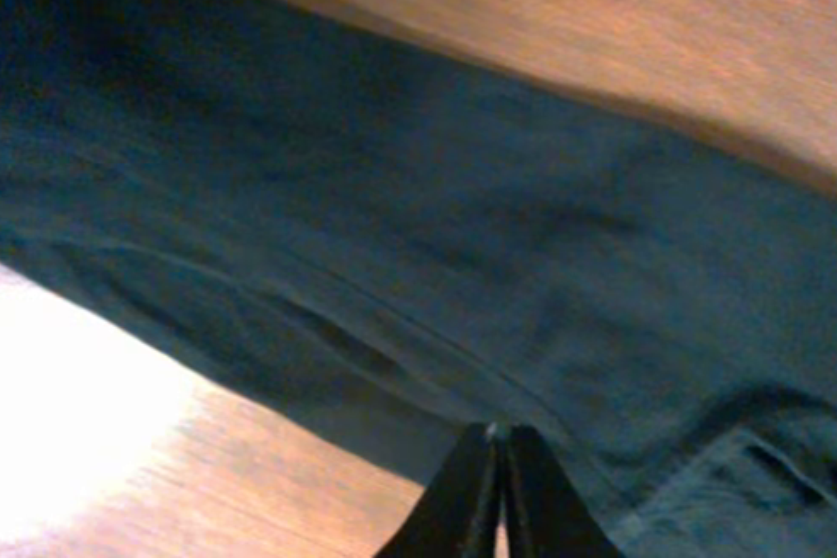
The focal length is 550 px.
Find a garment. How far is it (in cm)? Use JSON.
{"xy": [424, 249], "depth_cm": 18.2}
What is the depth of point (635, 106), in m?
0.176
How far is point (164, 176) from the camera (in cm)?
18.9
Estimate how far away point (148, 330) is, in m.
0.203
